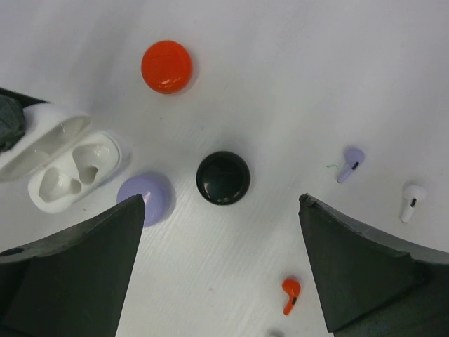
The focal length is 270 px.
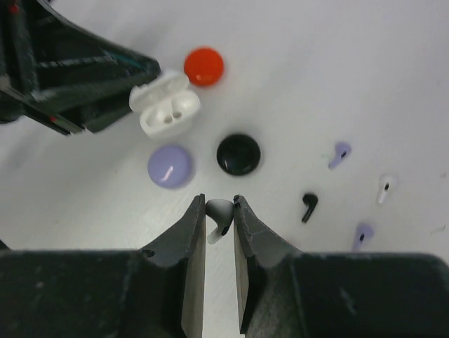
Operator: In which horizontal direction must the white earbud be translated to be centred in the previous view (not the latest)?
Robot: left
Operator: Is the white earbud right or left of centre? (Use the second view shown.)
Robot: right
